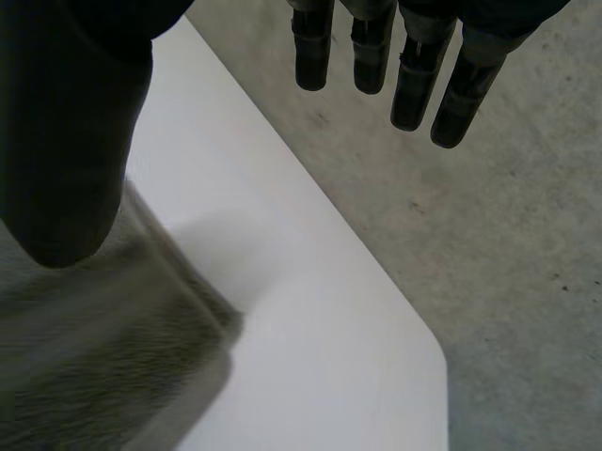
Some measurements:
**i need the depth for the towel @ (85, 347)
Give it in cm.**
Maybe 20.4cm.

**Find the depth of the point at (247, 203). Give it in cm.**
43.1cm, roughly.

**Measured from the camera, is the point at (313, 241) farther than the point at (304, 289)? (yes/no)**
Yes

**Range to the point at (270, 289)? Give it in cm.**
About 36.0cm.

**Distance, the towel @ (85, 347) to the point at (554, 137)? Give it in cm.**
I'd say 58.9cm.

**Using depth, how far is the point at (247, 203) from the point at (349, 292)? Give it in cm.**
About 17.9cm, straight-line.

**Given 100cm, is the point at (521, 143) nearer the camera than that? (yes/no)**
Yes

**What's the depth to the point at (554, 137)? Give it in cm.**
Depth: 50.4cm.

